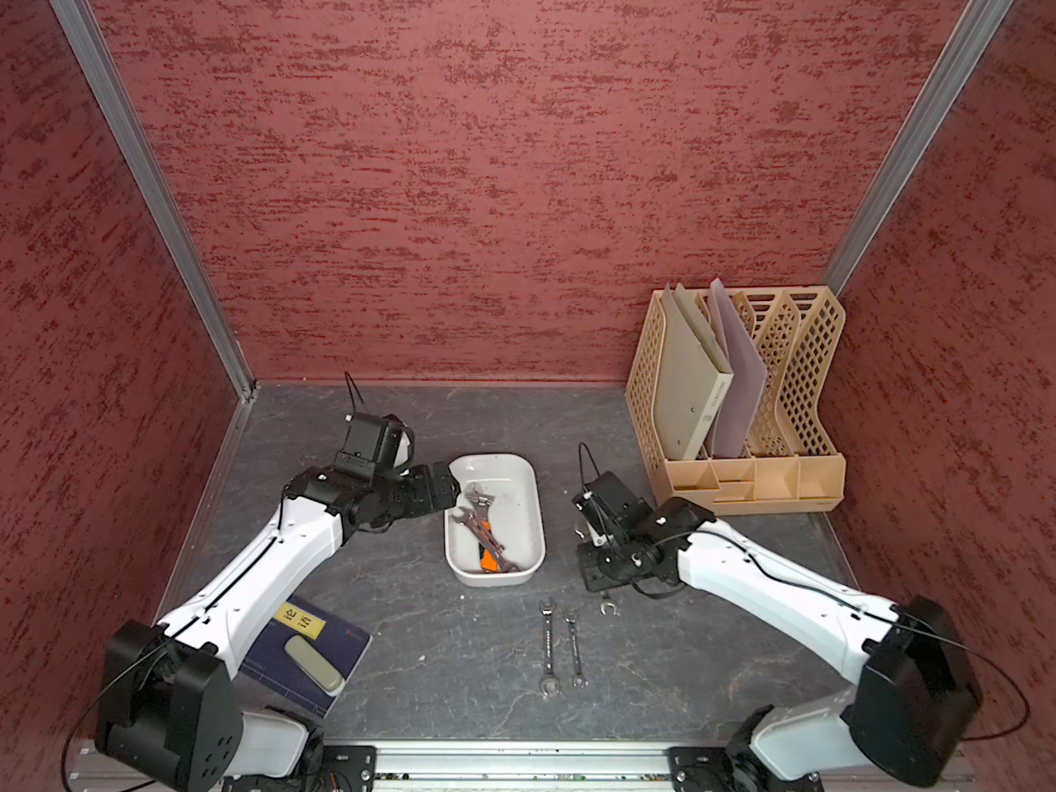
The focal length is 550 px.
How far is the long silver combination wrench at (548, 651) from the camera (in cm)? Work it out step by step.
True span: about 14.1 cm
Edge pixels: (548, 604), (548, 698)
Span in the image = 698 - 604 = 94 px
Depth = focal length * true span / span in the image = 550 * 14.1 / 94 = 82.5 cm
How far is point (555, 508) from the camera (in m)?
1.033
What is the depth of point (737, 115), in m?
0.832
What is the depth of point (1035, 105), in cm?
67.9
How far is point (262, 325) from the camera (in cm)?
115.0
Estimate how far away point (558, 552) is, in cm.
97.3
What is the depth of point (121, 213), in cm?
84.7
